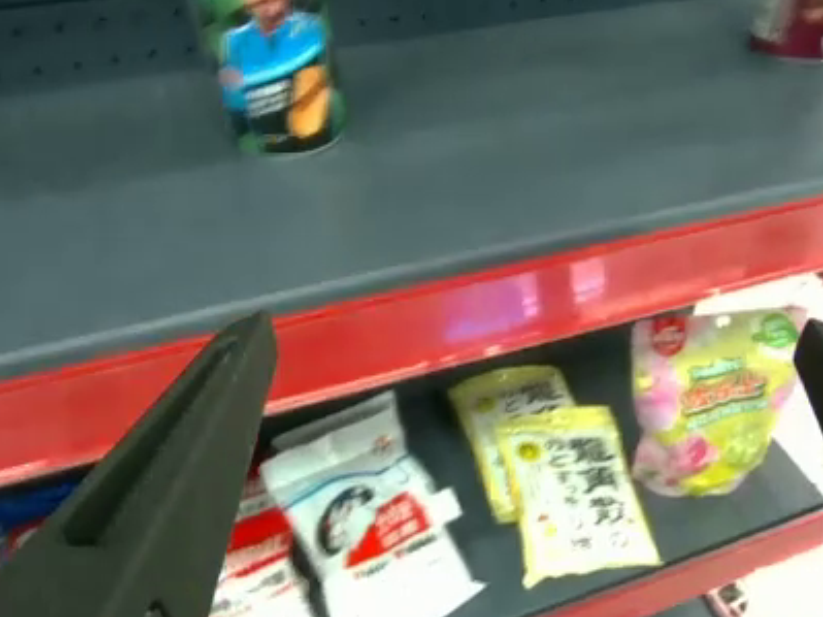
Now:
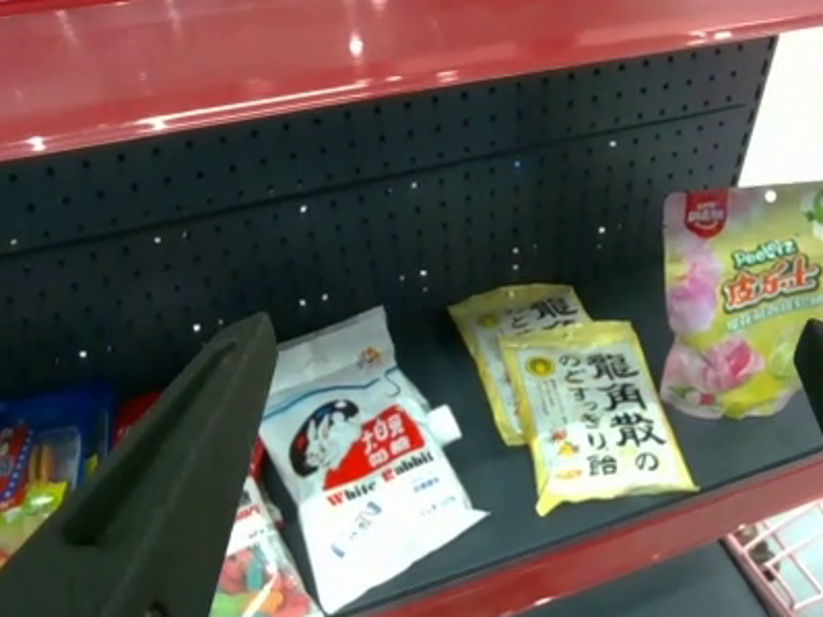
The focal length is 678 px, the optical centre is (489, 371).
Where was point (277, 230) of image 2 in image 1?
hidden
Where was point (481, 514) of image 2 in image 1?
[480, 586]
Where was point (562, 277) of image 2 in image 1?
[549, 361]
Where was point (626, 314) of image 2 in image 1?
[604, 400]
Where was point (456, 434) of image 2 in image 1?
[458, 512]
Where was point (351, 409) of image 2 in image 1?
[367, 495]
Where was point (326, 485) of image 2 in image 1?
[348, 564]
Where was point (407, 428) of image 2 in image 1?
[415, 512]
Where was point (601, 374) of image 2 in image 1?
[580, 458]
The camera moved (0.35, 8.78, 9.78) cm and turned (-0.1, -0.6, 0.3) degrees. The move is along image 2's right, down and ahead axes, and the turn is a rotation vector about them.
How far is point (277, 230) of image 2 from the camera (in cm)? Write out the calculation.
In image 1: hidden, so can't triangulate
Estimated depth ~ 58.7 cm
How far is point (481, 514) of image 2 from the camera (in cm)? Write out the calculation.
In image 1: (480, 586)
Lens distortion: small
With the camera's turn undone = (480, 586) rotated by (0.1, 0.6, -0.3) degrees = (488, 585)
Parallax in y = 585 - 514 = 71 px
Pixels from centre = 585 - 371 = 214 px
Depth = (focal length * move down - pixels from centre * move ahead) / parallax = (678 * 8.78 - 214 * 9.78) / 71 = (5952.84 - 2092.92) / 71 = 3859.92 / 71 = 54.4 cm
